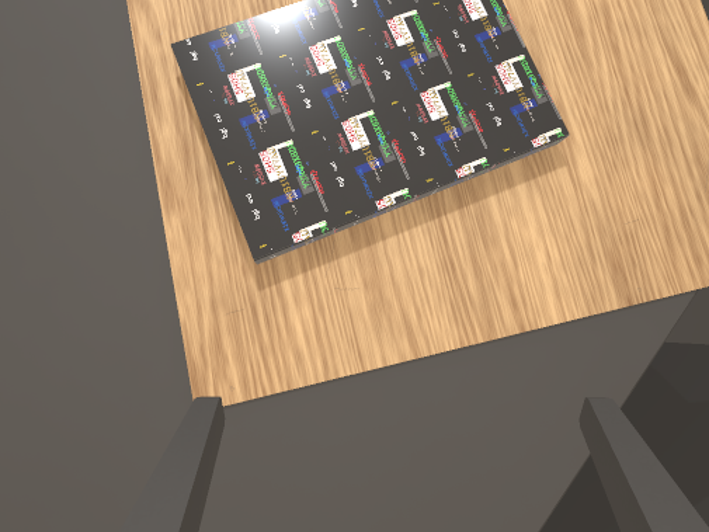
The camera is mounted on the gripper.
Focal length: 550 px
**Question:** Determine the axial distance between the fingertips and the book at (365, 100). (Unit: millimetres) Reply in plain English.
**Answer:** The approach depth from the fingertips to the book at (365, 100) is about 262 millimetres.

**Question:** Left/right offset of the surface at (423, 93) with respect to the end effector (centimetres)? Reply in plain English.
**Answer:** The lateral move that lines the hand up with the surface at (423, 93) is 3.2 centimetres to the right.

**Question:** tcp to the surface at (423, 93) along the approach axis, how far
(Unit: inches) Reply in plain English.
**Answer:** For the fingertips to be even with the surface at (423, 93), the arm must advance 10.6 inches.

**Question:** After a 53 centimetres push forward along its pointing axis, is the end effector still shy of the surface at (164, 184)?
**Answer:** nope

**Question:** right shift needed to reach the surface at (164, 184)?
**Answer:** nope

